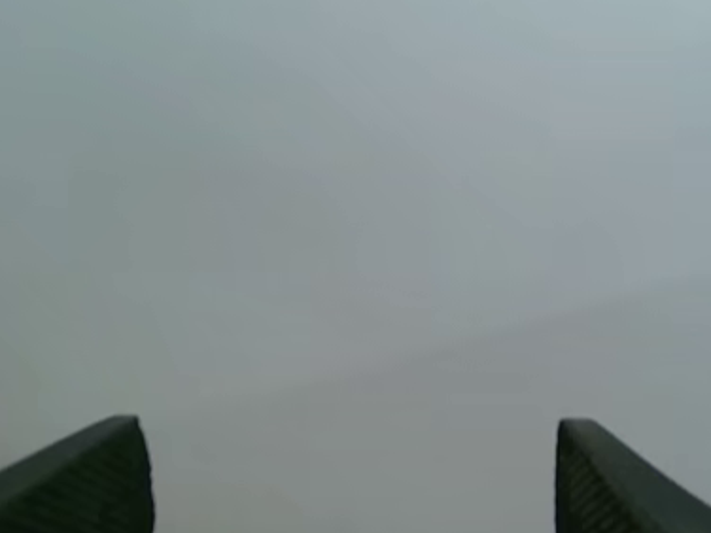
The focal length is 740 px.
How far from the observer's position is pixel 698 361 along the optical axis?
0.40 meters

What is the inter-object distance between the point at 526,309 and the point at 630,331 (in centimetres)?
6.0

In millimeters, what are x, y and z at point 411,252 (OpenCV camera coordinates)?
(30, -8, 389)

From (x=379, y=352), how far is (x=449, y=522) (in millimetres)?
130

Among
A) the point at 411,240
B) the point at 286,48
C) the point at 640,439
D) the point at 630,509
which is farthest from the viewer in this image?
the point at 640,439

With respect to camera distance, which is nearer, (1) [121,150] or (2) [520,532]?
(1) [121,150]

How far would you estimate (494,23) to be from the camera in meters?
0.34

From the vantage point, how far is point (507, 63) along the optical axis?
0.34m

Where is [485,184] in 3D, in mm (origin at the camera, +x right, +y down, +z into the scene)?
(66, -42, 368)

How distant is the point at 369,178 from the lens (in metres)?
0.37

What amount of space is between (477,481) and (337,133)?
0.23 meters

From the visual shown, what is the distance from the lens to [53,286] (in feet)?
1.38

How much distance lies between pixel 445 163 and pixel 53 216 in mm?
207

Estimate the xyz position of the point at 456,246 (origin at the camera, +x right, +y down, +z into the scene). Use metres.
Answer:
(0.054, -0.011, 0.384)

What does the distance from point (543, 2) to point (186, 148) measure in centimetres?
18.8

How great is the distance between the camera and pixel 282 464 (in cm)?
45.7

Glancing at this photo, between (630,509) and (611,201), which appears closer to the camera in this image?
(630,509)

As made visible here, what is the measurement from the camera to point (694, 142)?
1.141 ft

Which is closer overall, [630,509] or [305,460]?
[630,509]

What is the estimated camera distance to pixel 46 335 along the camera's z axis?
1.431 ft

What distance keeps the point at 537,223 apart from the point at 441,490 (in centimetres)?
18.2

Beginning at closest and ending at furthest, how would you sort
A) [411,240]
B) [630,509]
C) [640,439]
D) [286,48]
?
[630,509]
[286,48]
[411,240]
[640,439]

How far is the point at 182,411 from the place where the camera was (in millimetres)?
449
